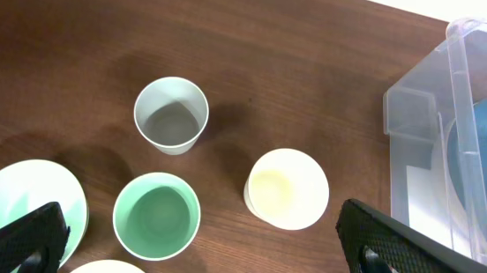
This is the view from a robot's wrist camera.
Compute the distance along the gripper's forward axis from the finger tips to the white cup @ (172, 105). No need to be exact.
26 cm.

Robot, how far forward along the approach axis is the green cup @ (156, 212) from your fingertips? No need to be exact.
18 cm.

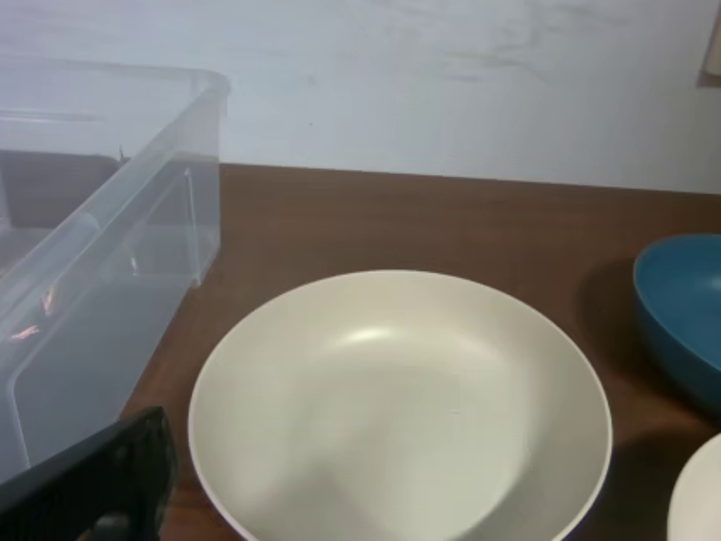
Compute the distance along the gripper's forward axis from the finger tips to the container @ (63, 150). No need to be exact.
33 cm.

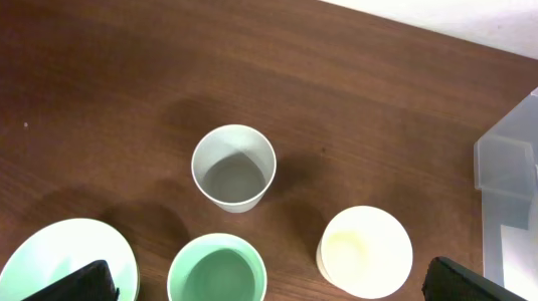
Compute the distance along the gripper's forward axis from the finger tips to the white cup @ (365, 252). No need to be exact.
20 cm.

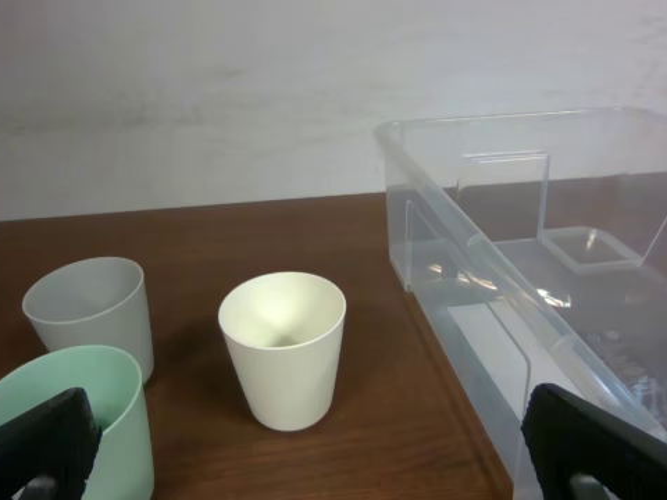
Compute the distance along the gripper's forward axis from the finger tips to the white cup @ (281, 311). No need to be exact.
19 cm.

